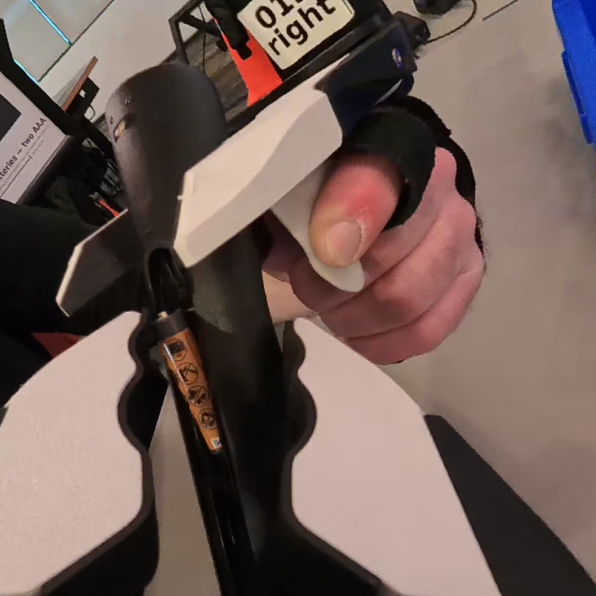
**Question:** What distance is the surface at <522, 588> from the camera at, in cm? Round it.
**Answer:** Maybe 7 centimeters.

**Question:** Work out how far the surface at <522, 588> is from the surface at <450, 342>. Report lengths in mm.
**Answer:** Around 287 millimeters, point to point.

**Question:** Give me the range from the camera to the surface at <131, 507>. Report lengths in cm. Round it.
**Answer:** Somewhere near 7 centimeters.

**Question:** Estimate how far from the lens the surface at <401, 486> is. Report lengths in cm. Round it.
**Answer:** That's 8 centimeters.

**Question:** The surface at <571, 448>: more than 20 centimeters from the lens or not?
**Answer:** Yes.

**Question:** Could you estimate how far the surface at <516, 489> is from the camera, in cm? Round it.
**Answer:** The surface at <516, 489> sits about 26 centimeters away.

